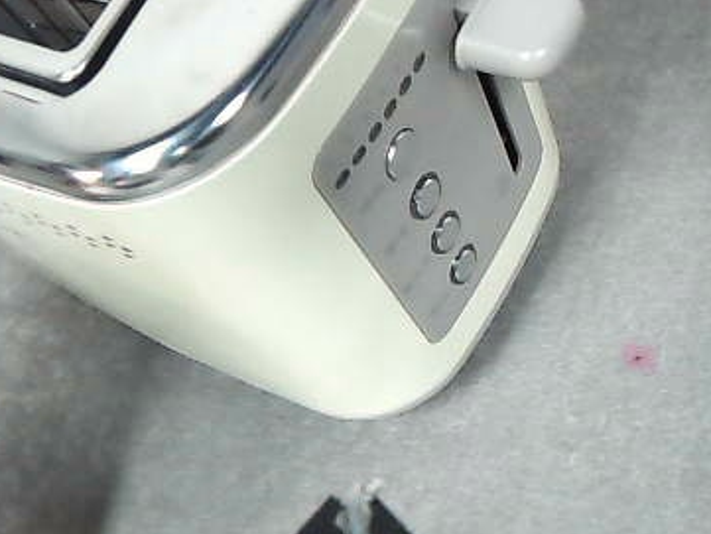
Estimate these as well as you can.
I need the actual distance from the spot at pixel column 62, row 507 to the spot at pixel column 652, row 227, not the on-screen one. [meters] 0.276 m.
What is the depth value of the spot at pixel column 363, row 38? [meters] 0.219 m.
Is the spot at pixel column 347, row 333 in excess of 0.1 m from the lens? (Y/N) Y.
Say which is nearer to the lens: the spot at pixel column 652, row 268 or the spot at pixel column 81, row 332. The spot at pixel column 652, row 268.
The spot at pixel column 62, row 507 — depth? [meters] 0.386 m.
